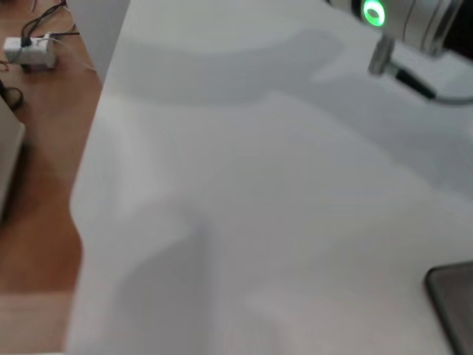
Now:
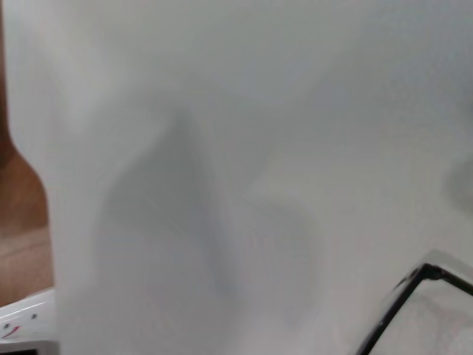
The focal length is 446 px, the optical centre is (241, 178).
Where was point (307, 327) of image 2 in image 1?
out of view
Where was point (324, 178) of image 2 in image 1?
[298, 303]
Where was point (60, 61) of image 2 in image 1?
[124, 159]
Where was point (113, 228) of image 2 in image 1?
[122, 296]
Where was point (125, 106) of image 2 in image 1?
[162, 205]
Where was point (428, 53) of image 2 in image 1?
[393, 233]
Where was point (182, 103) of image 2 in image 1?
[206, 215]
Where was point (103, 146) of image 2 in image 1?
[136, 229]
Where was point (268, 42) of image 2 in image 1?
[281, 191]
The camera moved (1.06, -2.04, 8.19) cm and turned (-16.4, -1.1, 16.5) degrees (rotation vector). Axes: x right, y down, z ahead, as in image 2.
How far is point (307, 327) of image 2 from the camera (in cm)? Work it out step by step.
Match in image 1: out of view, so can't triangulate
Depth by eye ≈ 24.7 cm
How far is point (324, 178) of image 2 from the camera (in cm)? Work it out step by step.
Match in image 1: (298, 303)
Lens distortion: small
With the camera's turn undone = (298, 303) rotated by (16.4, 1.1, -16.5) degrees = (319, 152)
Parallax in y = 152 − 178 = -26 px
Pixels from centre = 152 − 178 = -26 px
Depth = (focal length × move down − pixels from centre × move ahead) ÷ parallax = (446 × (-2.04) − (-26) × 8.19) ÷ (-26) = (-909.84 − (-212.94)) ÷ (-26) = -696.9 ÷ (-26) = 26.8 cm
